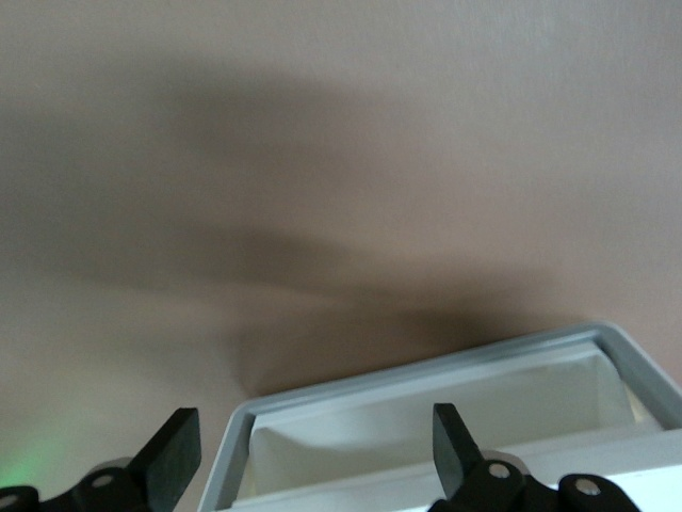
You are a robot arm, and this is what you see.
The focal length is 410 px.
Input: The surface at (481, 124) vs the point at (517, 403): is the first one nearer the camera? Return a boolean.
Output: true
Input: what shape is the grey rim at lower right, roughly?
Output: Rectangular with rounded corners.
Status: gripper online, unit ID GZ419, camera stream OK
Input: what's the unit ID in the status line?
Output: GZ419
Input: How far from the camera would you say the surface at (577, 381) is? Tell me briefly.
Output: The surface at (577, 381) sits about 27.2 centimeters away.
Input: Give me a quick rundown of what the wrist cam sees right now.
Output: A white container-like object with a grey rim sits at the lower right against a plain beige-brown surface. Two black gripper fingers reach in from the bottom edge, and soft shadows fall across the surface. There's a faint green glow at the lower left.
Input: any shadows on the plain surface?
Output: Yes, several soft ones.
